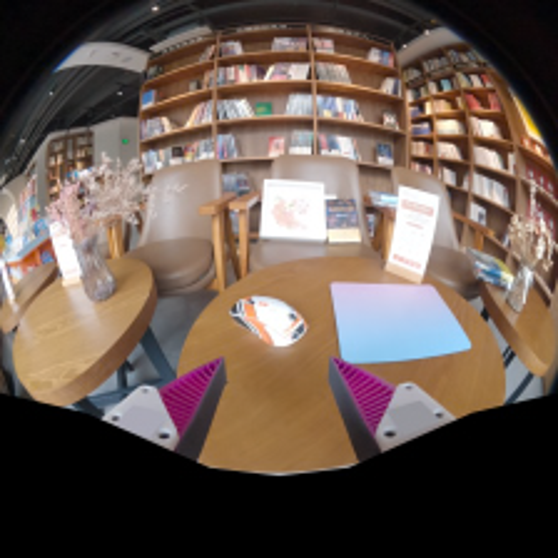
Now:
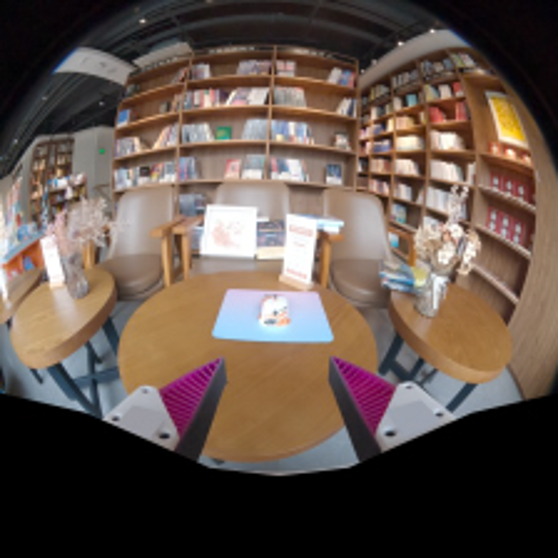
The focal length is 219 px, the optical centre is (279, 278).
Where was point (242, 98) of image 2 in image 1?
[282, 73]
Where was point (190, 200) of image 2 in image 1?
[232, 180]
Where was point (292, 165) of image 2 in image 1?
[342, 143]
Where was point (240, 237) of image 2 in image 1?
[306, 217]
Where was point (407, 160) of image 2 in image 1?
[449, 144]
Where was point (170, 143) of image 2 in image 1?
[205, 120]
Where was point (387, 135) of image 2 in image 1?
[426, 118]
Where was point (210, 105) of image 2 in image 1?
[247, 81]
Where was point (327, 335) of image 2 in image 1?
[465, 340]
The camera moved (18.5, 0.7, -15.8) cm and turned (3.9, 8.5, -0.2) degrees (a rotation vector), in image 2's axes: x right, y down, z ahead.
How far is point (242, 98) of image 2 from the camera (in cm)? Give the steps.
In image 1: (282, 73)
Lens distortion: too large to triangulate
Depth by eye ~ 144.4 cm
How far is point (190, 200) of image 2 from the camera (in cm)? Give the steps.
In image 1: (232, 180)
Lens distortion: too large to triangulate
Depth by eye ~ 186.4 cm
